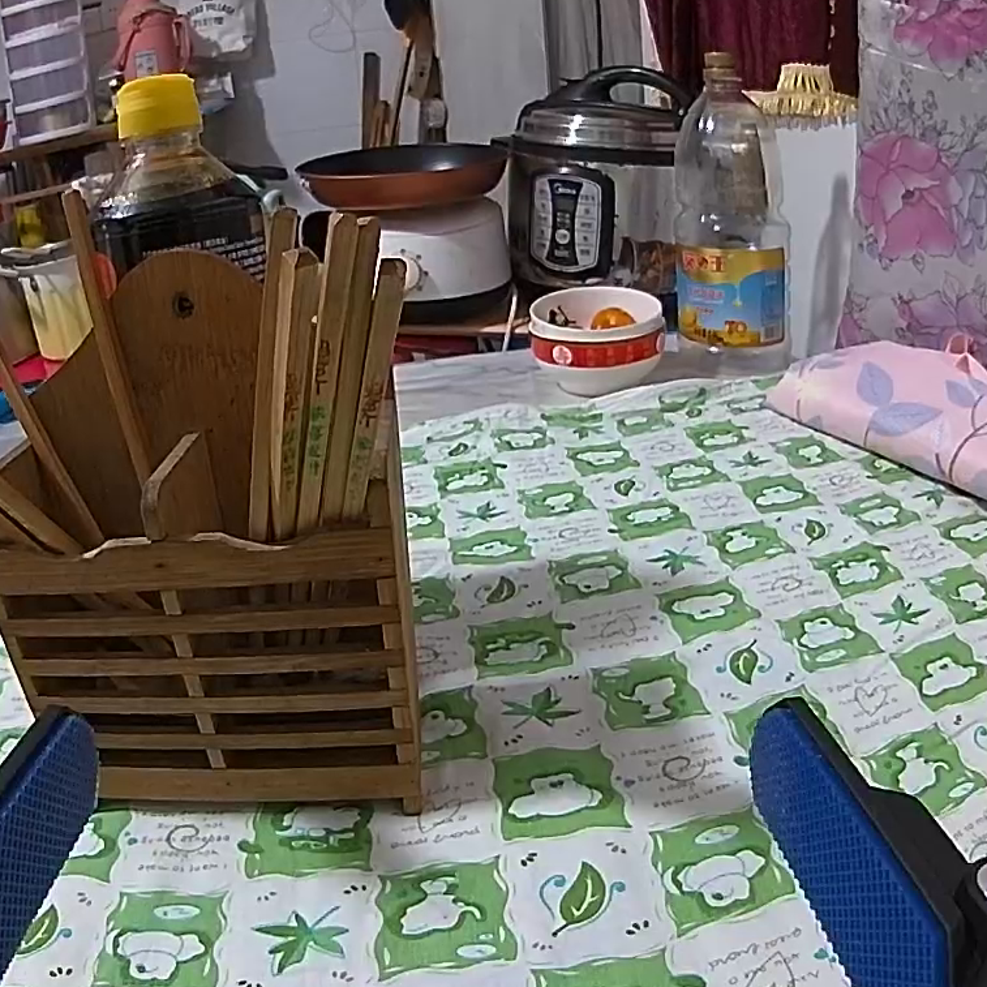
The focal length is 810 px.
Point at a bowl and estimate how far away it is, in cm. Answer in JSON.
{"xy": [592, 364], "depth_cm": 63.9}
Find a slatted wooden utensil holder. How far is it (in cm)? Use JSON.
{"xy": [280, 682], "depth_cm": 26.0}
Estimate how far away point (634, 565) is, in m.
0.407
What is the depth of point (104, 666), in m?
0.253
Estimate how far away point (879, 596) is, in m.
0.350
